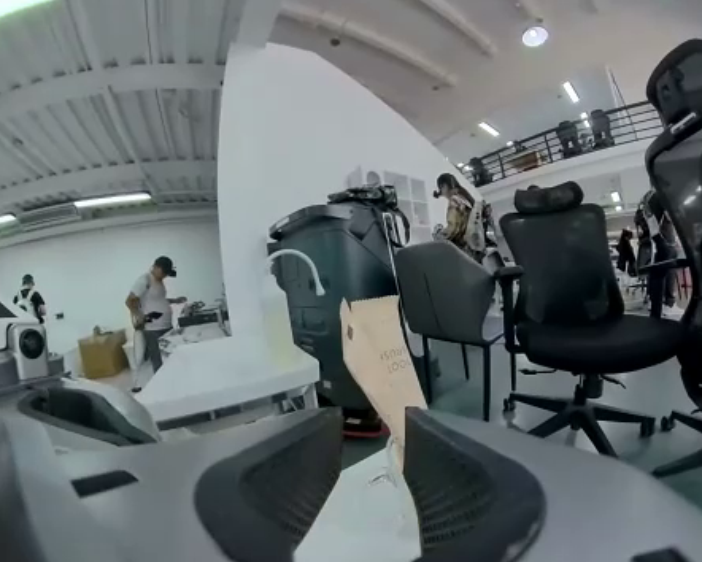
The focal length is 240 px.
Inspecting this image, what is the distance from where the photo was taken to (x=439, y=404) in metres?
1.117

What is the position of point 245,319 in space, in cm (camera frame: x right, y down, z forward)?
(-56.6, 20.4, 123.0)

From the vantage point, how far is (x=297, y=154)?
2037 millimetres

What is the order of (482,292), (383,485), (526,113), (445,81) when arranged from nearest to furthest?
(383,485) < (482,292) < (526,113) < (445,81)

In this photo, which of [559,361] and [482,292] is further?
[482,292]

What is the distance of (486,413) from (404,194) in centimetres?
238.9

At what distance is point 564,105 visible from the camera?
3.472 meters

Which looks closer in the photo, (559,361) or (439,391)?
(559,361)

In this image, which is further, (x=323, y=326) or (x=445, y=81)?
(x=445, y=81)

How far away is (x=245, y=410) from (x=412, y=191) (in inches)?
109.47

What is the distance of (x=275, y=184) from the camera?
160.1cm

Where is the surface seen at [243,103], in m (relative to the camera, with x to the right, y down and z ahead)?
(-0.658, -1.067, 1.224)

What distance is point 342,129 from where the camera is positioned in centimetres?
237.3

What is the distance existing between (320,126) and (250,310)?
1985 millimetres

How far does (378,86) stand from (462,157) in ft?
10.095

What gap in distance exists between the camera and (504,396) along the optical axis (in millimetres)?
1032

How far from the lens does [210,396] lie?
46.9 centimetres

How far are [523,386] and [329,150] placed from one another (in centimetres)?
250.2

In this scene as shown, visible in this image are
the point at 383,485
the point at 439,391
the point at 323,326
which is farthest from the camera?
the point at 439,391

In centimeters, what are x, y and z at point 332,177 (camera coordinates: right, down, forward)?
(-18.1, -99.1, 220.5)

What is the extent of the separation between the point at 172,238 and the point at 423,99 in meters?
6.838

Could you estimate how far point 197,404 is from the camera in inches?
17.83

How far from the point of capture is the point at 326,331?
101.8cm
